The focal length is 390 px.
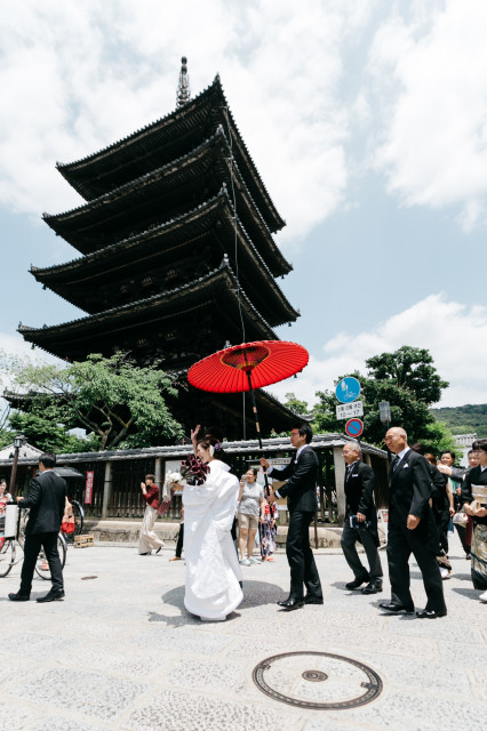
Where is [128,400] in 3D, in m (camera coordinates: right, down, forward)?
(-3.50, 1.06, 11.80)

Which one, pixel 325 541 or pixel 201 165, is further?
pixel 201 165

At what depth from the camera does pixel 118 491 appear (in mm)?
10984

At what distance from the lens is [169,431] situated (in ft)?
40.5

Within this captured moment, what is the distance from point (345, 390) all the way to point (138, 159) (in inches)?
656

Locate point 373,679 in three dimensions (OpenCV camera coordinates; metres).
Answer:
(0.75, 1.82, 2.25)

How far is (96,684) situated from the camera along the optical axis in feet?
7.32

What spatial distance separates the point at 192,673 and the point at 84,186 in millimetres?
22840

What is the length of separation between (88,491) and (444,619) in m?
10.2

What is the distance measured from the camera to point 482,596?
3.98 metres

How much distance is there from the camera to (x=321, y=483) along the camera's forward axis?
27.9ft

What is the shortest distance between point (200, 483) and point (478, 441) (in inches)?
131

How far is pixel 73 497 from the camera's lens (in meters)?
11.7

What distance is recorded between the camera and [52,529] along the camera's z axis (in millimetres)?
4406

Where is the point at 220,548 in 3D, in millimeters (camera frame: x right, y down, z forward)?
(-221, 1732, 3658)

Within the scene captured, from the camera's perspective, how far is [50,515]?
4.46m

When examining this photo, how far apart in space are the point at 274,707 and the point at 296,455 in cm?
237

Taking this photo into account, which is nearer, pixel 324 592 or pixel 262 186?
pixel 324 592

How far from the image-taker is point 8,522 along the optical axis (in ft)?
18.0

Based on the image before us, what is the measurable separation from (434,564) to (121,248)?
622 inches

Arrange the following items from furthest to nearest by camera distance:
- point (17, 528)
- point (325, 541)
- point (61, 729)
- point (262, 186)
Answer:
1. point (262, 186)
2. point (325, 541)
3. point (17, 528)
4. point (61, 729)

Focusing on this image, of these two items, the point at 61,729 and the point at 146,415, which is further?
the point at 146,415

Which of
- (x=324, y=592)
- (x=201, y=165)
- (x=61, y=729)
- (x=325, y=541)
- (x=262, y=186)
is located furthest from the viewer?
(x=262, y=186)
